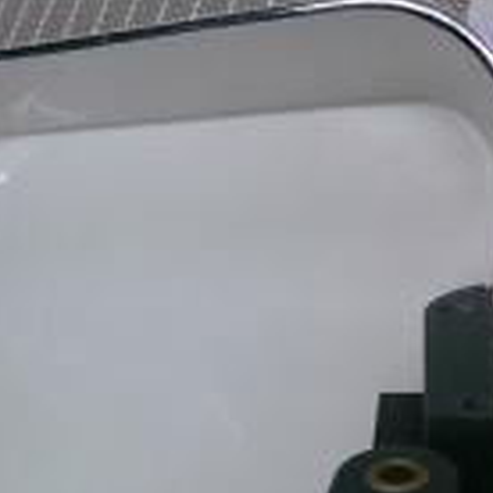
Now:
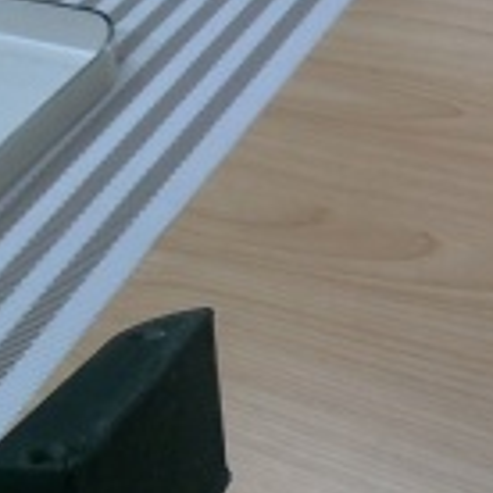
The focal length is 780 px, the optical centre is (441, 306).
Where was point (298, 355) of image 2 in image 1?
out of view
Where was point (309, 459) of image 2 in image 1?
out of view
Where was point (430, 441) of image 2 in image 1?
out of view
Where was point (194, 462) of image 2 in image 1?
on the gripper
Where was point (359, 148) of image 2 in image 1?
out of view
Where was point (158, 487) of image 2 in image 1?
on the gripper
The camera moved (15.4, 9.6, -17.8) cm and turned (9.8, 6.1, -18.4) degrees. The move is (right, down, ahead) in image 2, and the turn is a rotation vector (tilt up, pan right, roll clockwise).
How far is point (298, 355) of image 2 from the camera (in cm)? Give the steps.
In image 1: out of view, so can't triangulate
Depth ~ 23.0 cm
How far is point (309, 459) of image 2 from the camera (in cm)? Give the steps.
In image 1: out of view, so can't triangulate
Depth ~ 20.9 cm
